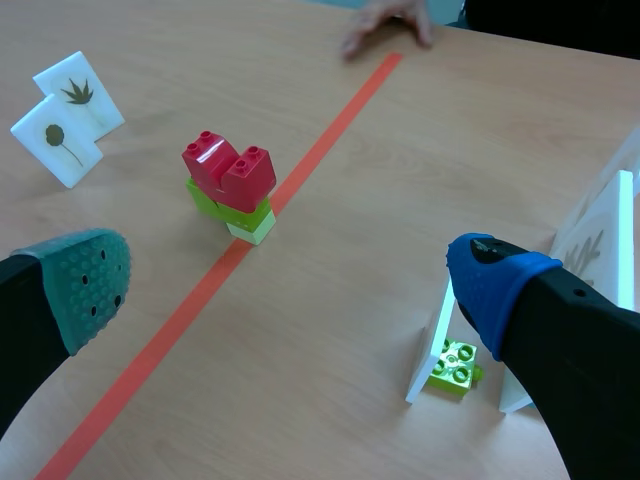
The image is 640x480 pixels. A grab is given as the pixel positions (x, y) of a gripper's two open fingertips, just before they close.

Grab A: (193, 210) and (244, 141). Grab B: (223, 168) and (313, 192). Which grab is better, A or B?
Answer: A

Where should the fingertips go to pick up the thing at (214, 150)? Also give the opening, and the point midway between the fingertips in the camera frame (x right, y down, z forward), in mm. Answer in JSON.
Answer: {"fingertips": [[181, 181], [283, 183]], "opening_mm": 88, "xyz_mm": [-78, -46, 325]}

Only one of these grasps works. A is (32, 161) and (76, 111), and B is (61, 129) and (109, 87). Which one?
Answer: A

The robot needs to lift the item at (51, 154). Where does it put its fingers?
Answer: [[28, 160], [76, 112]]

